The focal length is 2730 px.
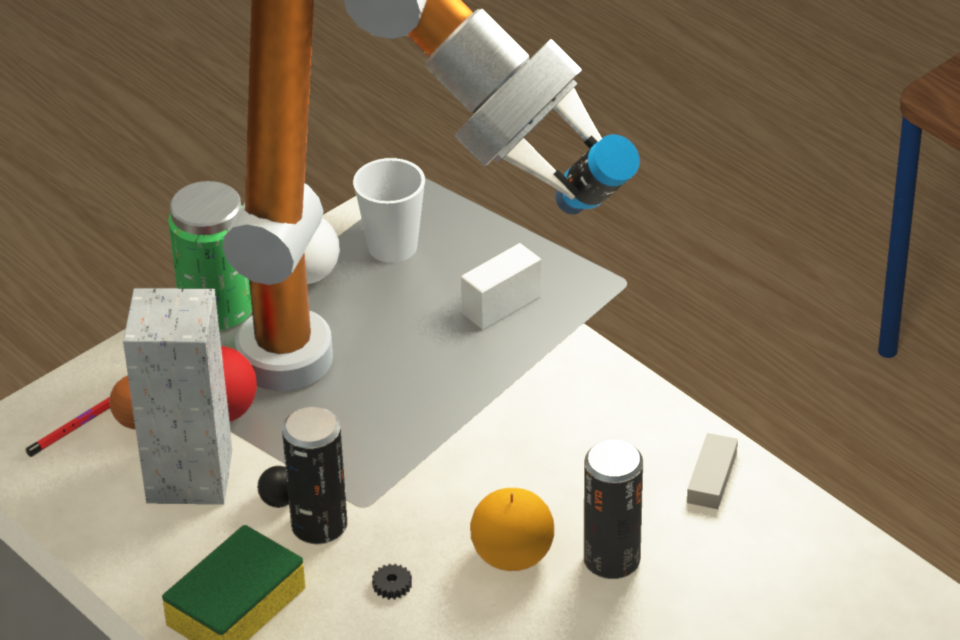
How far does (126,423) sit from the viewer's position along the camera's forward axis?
264.0 cm

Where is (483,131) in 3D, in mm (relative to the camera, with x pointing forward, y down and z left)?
(2399, -166, -3)

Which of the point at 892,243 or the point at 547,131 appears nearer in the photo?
the point at 892,243

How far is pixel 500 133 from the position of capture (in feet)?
7.871

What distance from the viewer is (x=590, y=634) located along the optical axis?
2456 mm

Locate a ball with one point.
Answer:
(273, 487)

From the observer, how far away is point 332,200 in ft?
13.907

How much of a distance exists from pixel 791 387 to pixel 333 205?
0.797 m

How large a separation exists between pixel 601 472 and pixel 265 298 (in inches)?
16.46

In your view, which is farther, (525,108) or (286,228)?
(286,228)

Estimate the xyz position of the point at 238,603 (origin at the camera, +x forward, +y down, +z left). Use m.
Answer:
(2.437, 0.253, 0.216)

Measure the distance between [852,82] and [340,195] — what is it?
2.845ft

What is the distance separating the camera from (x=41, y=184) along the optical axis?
428.3 cm

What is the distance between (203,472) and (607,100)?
1980 millimetres

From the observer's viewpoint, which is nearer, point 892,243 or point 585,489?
point 585,489

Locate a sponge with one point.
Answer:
(234, 588)

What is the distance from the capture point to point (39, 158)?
4332 millimetres

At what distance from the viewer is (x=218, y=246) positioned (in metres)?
2.691

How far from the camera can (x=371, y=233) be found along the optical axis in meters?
2.821
